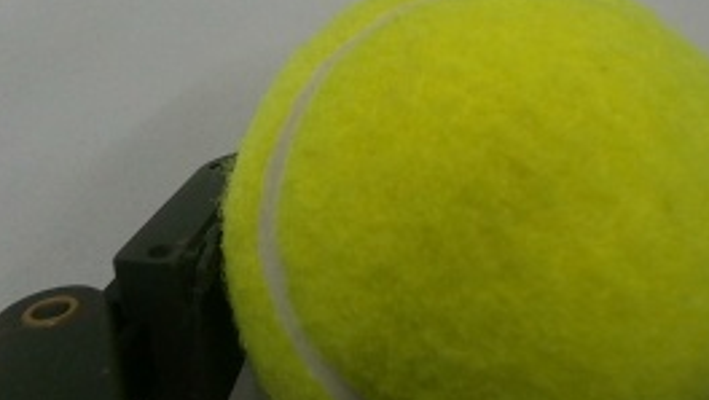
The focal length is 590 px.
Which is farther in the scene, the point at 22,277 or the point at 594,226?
the point at 22,277

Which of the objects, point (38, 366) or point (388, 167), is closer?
point (388, 167)

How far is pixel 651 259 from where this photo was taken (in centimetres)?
3.8

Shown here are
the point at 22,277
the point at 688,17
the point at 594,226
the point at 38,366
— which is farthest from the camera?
the point at 688,17

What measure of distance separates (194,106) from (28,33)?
3.7 cm

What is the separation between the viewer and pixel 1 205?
0.360ft

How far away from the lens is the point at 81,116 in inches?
4.56

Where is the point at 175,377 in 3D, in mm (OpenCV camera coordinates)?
(-22, 22, 75)

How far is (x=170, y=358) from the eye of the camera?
0.243 ft

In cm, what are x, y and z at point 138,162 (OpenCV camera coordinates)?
(-4.0, -0.7, 11.3)

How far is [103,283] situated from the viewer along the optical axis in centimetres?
10.6

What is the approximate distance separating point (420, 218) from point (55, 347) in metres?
0.046

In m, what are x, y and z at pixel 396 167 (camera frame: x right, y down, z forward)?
(0.003, -0.002, 0.041)

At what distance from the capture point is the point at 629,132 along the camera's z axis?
0.039 metres

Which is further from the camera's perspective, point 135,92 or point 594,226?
point 135,92

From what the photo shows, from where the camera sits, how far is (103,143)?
0.375 ft

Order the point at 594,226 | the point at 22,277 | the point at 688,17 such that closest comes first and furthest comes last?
the point at 594,226, the point at 22,277, the point at 688,17

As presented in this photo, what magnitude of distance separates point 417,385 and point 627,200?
0.020m

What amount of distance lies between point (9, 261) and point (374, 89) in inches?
3.52

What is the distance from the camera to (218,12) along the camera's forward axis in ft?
0.409

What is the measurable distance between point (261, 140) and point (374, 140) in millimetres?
14

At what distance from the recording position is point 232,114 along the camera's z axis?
117mm
